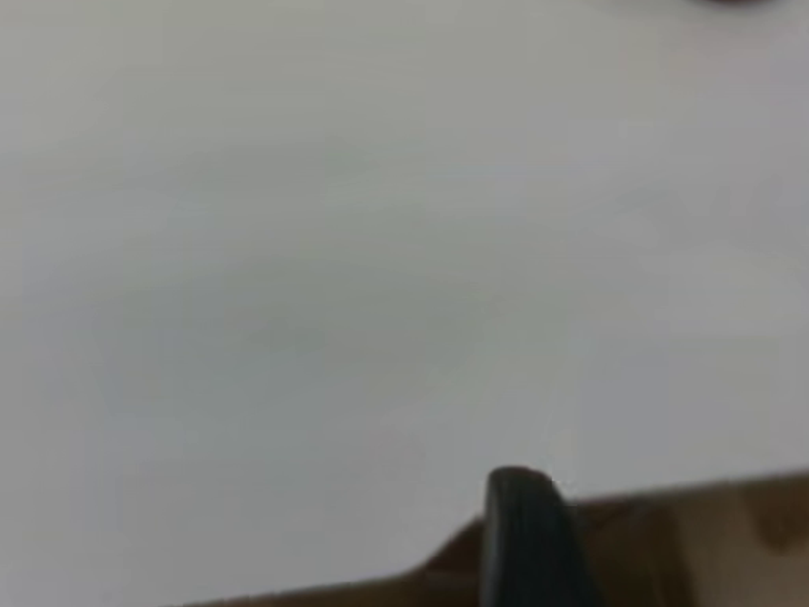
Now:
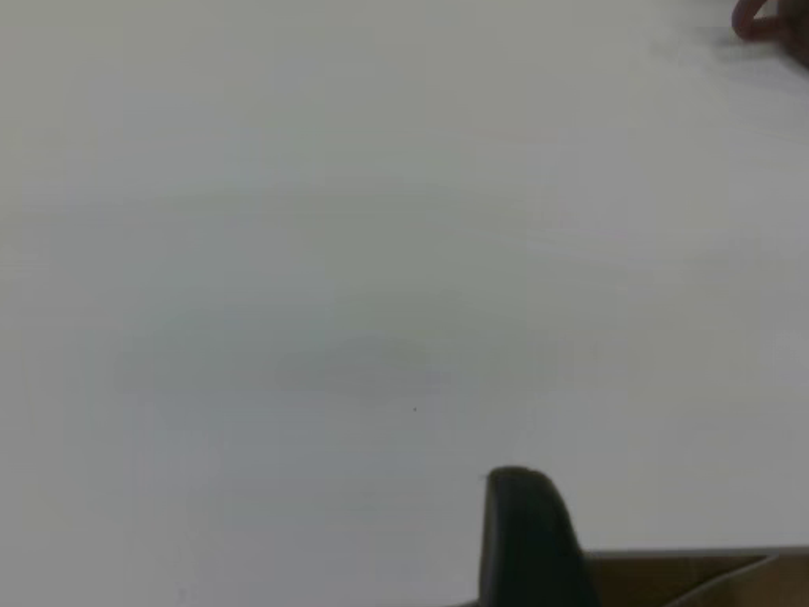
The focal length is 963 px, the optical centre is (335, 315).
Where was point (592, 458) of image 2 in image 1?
[514, 407]
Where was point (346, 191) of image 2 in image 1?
[241, 159]
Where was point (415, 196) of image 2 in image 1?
[313, 158]
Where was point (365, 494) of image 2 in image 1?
[290, 470]
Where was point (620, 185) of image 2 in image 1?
[519, 127]
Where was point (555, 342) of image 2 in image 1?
[468, 295]
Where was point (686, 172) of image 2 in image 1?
[583, 108]
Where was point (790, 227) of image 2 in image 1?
[689, 155]
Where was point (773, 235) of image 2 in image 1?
[673, 164]
